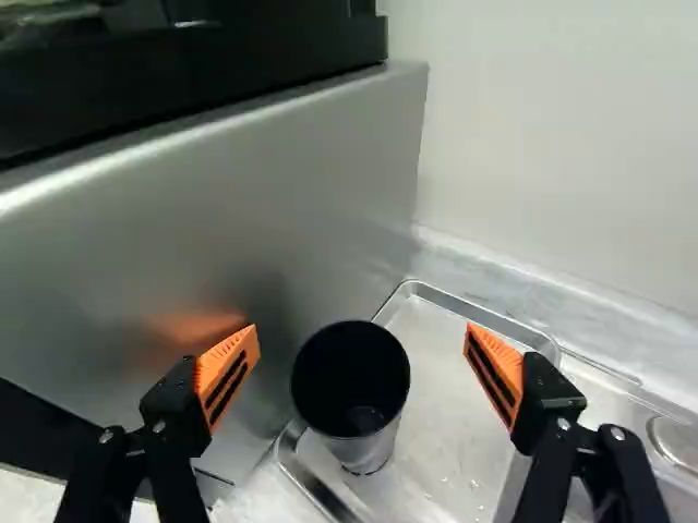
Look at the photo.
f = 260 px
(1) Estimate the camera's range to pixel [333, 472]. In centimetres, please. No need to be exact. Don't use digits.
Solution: Twenty-eight centimetres
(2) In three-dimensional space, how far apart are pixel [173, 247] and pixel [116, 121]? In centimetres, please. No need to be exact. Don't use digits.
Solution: Six centimetres
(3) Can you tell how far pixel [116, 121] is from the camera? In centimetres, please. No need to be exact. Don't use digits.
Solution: Eleven centimetres
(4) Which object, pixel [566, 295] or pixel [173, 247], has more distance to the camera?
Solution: Pixel [566, 295]
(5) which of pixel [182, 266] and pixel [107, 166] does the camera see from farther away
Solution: Pixel [182, 266]
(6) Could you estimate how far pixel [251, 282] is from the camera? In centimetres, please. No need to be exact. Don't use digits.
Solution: Seventeen centimetres
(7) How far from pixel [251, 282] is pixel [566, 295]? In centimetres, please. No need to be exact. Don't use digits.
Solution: Thirty-nine centimetres
